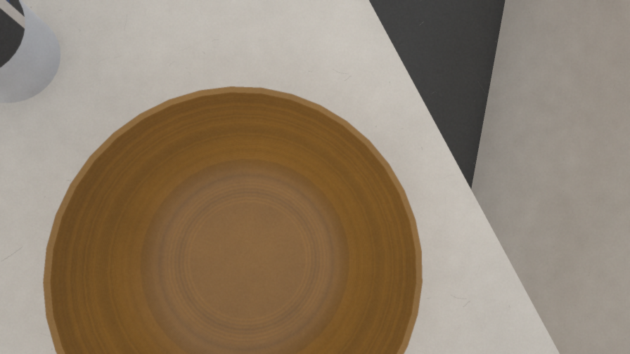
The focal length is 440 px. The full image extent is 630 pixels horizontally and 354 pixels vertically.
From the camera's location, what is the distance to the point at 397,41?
96.5 centimetres

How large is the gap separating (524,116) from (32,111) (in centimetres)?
75.7

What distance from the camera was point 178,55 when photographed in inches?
11.11

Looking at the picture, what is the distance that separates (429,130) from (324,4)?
0.11 m

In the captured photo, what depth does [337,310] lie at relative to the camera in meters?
0.25

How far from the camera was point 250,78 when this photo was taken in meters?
0.28

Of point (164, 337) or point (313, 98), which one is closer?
point (164, 337)

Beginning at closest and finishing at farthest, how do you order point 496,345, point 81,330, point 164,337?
point 81,330 → point 164,337 → point 496,345

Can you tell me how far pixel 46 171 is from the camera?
0.27m

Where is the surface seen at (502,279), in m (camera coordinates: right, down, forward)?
(0.121, 0.066, 0.282)

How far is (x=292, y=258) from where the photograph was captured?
267mm

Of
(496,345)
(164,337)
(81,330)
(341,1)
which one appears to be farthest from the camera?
(341,1)

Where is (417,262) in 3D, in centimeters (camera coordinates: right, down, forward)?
(4.9, 4.1, 20.9)

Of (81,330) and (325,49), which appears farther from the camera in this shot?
(325,49)

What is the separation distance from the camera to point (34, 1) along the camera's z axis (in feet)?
0.91

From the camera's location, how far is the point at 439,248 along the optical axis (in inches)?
11.05

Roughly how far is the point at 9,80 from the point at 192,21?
11.1cm

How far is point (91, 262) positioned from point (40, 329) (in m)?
0.07

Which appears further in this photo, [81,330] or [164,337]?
[164,337]

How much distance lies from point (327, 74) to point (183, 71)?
0.306ft

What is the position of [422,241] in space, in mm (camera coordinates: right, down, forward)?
(69, 42, 280)

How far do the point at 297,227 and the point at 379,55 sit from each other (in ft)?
0.42

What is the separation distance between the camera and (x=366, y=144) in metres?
0.21
